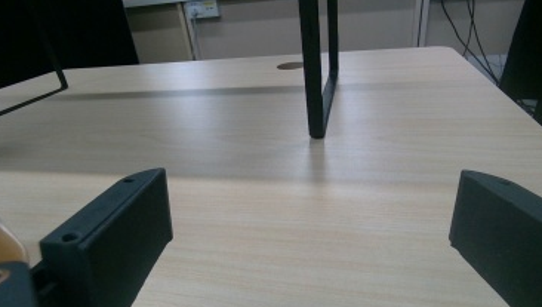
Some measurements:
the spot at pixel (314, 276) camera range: 18.3 cm
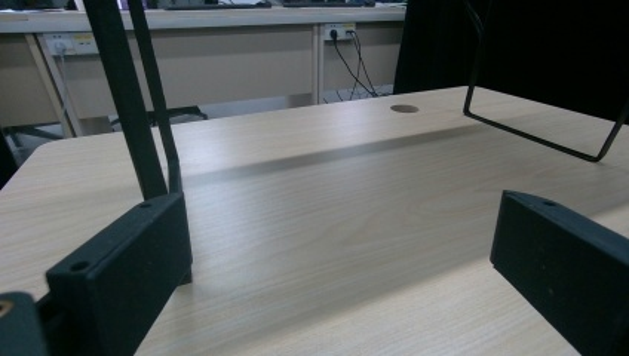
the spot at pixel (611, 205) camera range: 35.4 cm
